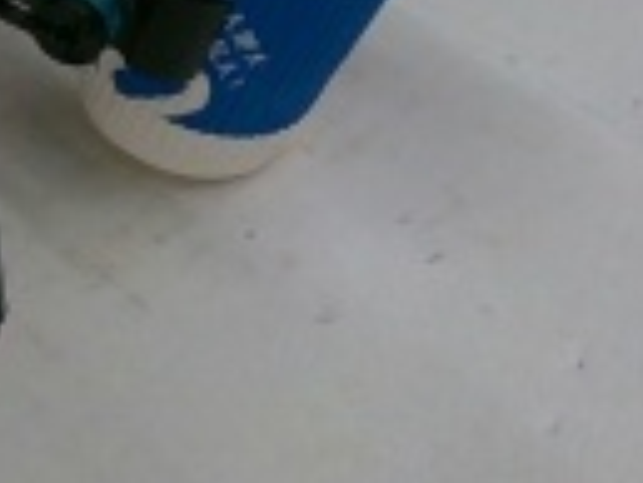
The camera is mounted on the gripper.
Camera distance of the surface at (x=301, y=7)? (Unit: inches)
roughly 9.0 in
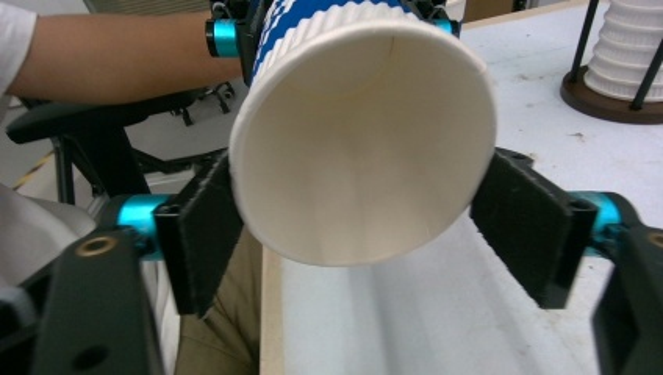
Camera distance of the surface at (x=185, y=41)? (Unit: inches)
roughly 12.6 in
